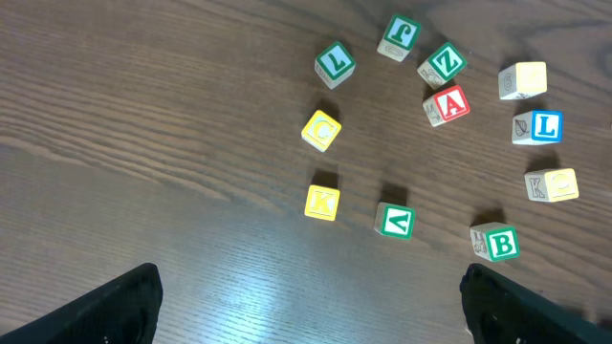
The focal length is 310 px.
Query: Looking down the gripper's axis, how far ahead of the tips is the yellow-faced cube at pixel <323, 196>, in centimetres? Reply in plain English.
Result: Still 19.1 centimetres.
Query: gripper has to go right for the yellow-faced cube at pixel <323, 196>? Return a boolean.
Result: true
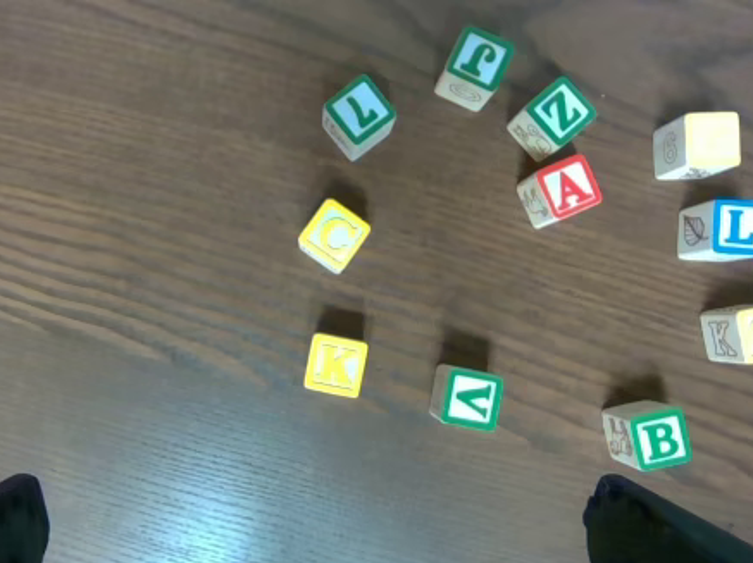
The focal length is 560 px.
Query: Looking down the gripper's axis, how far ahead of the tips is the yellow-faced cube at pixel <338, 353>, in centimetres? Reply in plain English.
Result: Still 19.1 centimetres.
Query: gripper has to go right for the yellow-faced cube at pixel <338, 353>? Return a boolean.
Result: true
